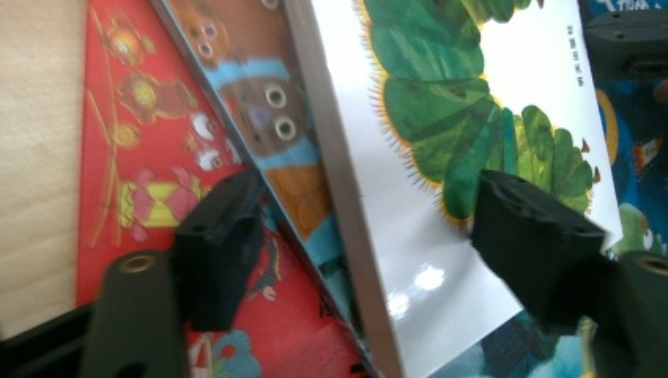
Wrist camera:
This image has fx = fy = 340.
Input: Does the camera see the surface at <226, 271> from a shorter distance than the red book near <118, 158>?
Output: Yep
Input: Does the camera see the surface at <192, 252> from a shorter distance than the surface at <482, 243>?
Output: Yep
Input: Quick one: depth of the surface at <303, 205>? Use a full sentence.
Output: By my estimate, the surface at <303, 205> is 10.5 cm from the camera.
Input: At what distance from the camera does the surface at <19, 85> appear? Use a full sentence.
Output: The estimated depth of the surface at <19, 85> from the camera is 9.0 cm.
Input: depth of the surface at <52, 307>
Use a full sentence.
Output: The camera sees the surface at <52, 307> at a depth of 9.2 cm.
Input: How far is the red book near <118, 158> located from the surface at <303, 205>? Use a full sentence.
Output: Between the red book near <118, 158> and the surface at <303, 205>, the distance is 5.2 cm.
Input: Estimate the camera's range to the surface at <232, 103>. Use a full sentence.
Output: From the lens, the surface at <232, 103> is about 9.5 cm away.
